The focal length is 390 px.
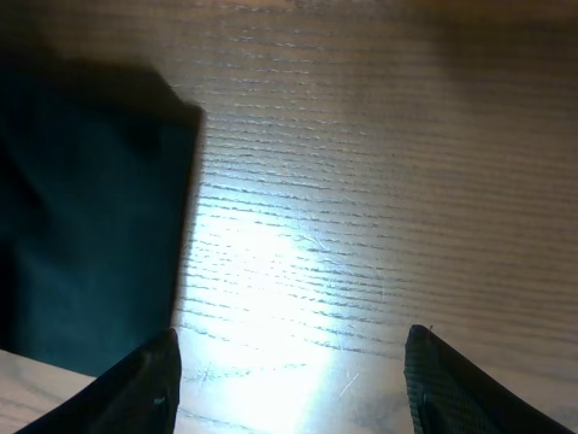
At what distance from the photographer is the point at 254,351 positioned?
0.733ft

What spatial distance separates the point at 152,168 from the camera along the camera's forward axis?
0.19m

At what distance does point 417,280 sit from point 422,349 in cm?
11.9

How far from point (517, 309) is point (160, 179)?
189 mm

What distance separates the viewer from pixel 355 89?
6.72 inches

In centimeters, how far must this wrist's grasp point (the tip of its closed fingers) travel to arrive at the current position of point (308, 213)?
10.4

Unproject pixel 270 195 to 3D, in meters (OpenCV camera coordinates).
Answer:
(-0.009, -0.010, 0.192)

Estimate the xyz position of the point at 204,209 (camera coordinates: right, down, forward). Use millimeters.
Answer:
(-43, -4, 198)

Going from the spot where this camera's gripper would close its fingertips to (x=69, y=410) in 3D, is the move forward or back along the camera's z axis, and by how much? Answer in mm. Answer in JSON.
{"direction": "back", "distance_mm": 36}

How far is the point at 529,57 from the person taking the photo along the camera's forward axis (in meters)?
0.16

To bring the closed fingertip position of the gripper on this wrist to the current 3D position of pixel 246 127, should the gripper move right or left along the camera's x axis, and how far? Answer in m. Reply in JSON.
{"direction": "left", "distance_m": 0.020}

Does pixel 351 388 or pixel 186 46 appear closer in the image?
pixel 186 46

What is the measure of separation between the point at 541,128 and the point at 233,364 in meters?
0.20

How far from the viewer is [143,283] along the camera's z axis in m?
0.21

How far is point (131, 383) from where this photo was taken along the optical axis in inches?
2.67

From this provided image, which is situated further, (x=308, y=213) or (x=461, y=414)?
(x=308, y=213)

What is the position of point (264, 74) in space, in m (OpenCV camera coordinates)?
(-0.011, -0.063, 0.173)

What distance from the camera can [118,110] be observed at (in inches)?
7.35

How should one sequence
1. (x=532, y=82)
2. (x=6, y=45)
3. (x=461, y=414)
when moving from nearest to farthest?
(x=461, y=414) → (x=532, y=82) → (x=6, y=45)

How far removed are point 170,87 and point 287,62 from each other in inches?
2.18

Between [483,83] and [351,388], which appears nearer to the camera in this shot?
[483,83]

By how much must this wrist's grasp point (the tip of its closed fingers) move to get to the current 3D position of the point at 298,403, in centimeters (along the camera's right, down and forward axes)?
(0.5, 7.6, 13.7)

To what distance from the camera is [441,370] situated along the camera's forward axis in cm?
7.3

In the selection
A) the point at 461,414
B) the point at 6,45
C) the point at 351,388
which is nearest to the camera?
the point at 461,414

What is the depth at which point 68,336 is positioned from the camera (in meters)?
0.23

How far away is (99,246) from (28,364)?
0.11 metres

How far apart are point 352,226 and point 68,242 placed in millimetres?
150
